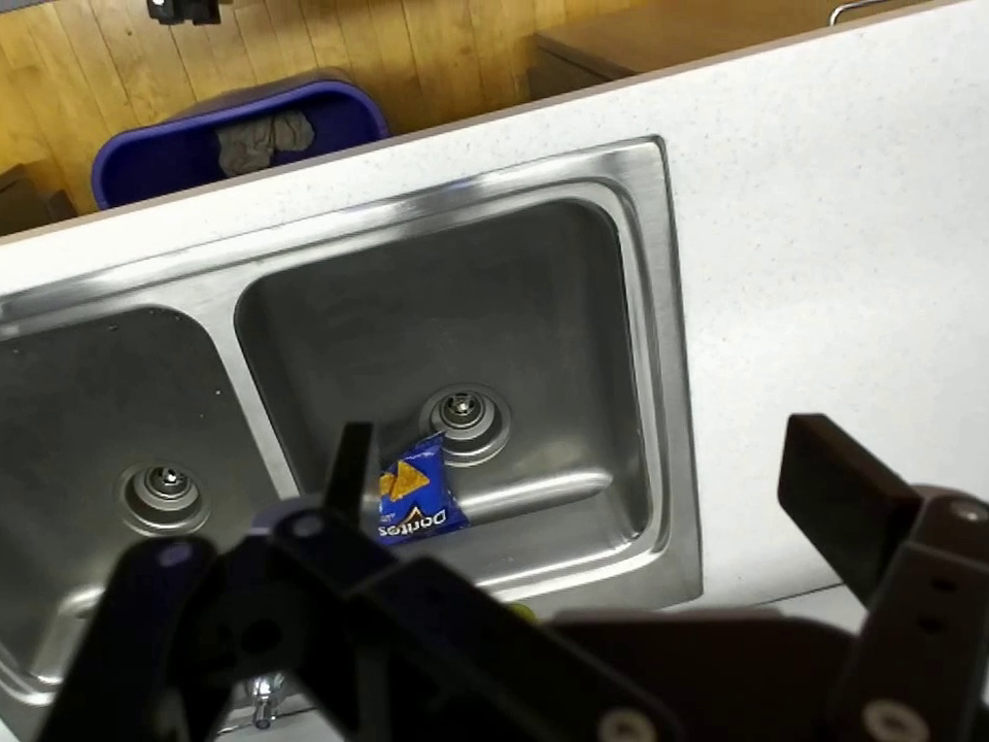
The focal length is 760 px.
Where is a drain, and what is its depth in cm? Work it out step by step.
Pixel: (466, 410)
Opposite edges: (444, 438), (501, 399)
Apparent size = √((501 − 444)² + (438 − 399)²) = 69 px
Real size ≈ 8.1 cm
Distance from the camera = focal length × real size ÷ apparent size = 760 × 8.1 ÷ 69 = 89.2 cm
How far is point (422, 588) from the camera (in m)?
0.09
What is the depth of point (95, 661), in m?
0.09
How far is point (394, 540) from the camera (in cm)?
88.2
